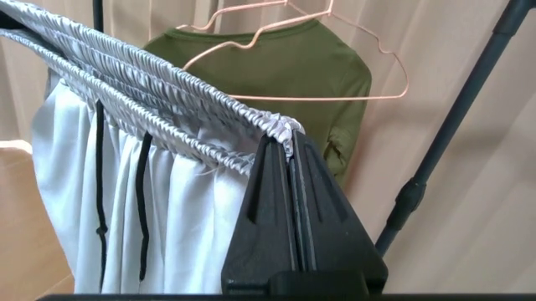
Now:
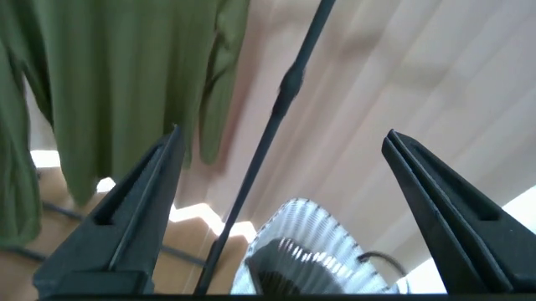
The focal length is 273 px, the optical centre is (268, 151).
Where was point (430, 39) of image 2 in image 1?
out of view
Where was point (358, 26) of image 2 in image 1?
[474, 126]
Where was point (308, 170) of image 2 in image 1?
[417, 272]
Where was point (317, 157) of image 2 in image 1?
[428, 259]
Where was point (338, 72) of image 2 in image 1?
[452, 170]
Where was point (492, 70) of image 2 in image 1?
out of view
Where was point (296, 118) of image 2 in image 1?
hidden
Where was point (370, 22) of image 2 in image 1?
[489, 122]
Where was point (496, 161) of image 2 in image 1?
out of view
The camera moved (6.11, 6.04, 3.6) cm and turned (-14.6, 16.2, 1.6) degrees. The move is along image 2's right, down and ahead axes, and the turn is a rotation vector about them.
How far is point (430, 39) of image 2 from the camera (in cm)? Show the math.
In image 1: out of view, so can't triangulate
Depth by eye ≈ 62.1 cm
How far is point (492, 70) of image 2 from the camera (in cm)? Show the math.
In image 1: out of view, so can't triangulate
Depth by eye ≈ 65.6 cm
